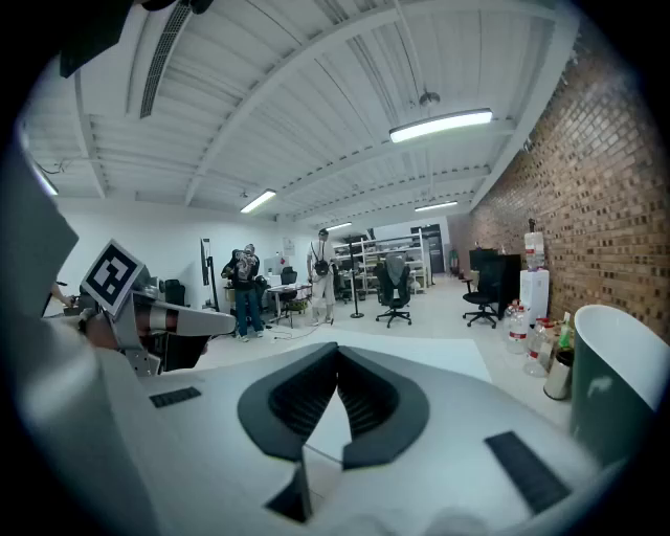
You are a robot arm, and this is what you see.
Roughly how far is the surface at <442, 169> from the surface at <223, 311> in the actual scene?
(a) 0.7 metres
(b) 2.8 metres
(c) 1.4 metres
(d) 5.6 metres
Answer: d
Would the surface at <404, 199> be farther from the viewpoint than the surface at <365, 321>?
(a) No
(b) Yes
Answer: b
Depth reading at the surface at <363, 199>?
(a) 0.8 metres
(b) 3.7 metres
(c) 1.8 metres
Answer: b
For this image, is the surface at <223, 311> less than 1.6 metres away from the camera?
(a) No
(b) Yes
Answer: a
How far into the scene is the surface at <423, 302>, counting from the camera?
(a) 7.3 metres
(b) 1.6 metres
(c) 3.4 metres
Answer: c
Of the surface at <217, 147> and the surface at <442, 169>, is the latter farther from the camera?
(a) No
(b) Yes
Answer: b
